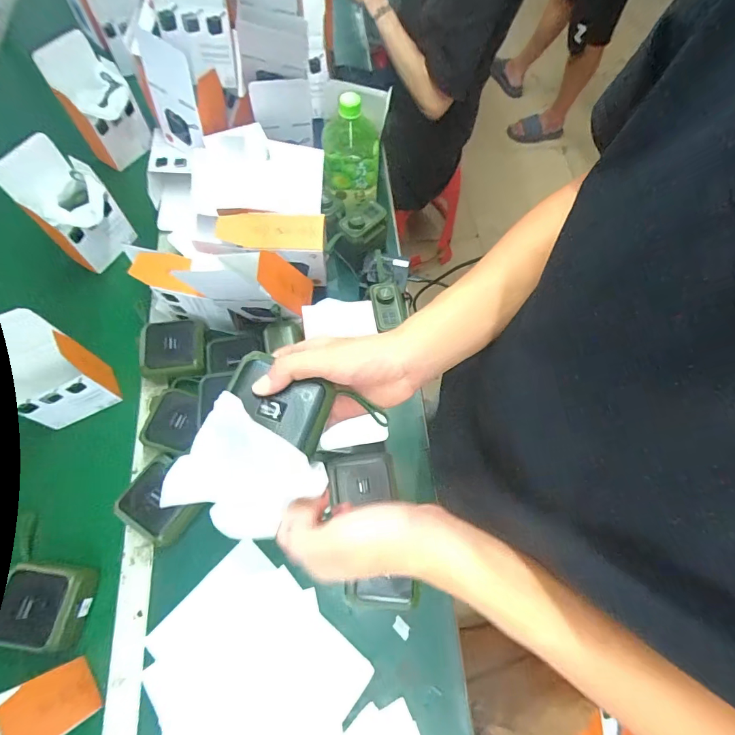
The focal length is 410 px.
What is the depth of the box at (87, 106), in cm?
72.5
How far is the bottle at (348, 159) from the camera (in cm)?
64.1
